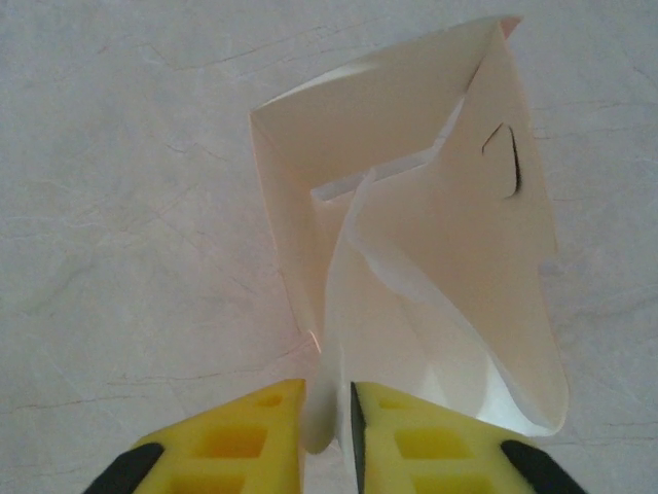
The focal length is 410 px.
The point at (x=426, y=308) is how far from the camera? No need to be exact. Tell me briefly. 17 cm or so.
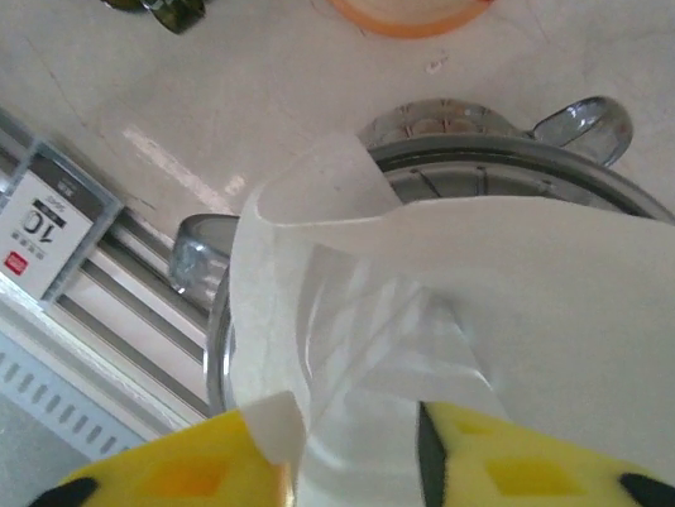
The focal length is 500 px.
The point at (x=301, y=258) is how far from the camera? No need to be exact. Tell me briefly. 9 cm or so.
